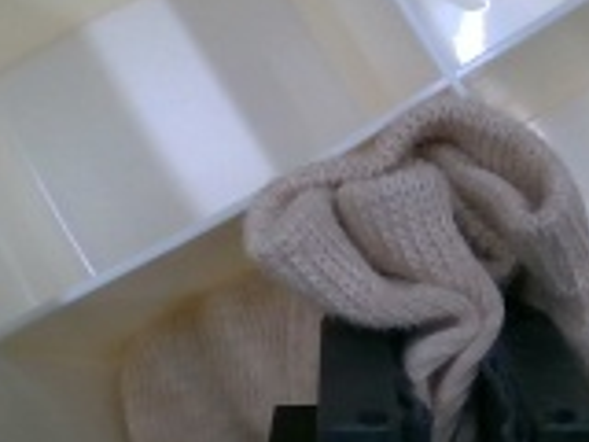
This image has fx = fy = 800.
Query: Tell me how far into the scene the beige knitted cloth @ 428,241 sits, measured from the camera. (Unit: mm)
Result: It's roughly 84 mm from the lens.
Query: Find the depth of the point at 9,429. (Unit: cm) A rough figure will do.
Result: That's 9 cm.
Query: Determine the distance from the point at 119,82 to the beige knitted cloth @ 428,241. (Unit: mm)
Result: Close to 86 mm.
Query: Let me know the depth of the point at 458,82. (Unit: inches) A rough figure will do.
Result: Close to 3 in.
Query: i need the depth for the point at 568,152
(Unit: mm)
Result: Roughly 145 mm.
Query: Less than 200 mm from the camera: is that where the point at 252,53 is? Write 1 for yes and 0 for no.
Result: 1
